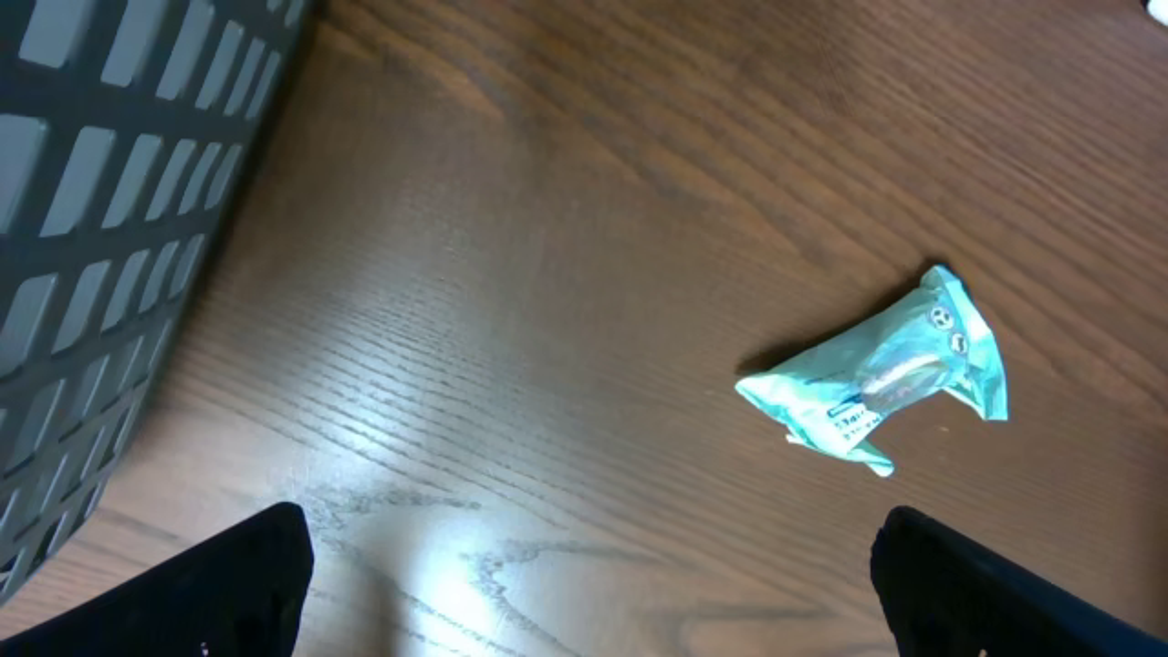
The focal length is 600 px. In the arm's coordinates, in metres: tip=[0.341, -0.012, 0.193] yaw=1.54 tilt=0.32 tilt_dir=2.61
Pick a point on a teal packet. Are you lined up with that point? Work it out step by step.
Teal packet: pixel (918, 353)
Going straight down, the gripper lands at: (521, 325)
Offset right in the picture: about 0.186 m
Offset up in the picture: about -0.008 m
Picture right, in the arm's axes = (cos(yaw), sin(yaw)) = (cos(1.54), sin(1.54)) = (0.031, 1.000)
Picture up, in the arm's axes = (-sin(yaw), cos(yaw)) = (-1.000, 0.031)
Move = offset right * picture right + offset up * picture up = 0.186 * (0.031, 1.000) + (-0.008) * (-1.000, 0.031) = (0.014, 0.186) m
New position = tip + move = (0.341, -0.012) + (0.014, 0.186) = (0.355, 0.174) m
Distance to move = sqrt(0.014^2 + 0.186^2) = 0.187 m
Lined up (within 0.02 m)? 0.187 >= 0.02, so no
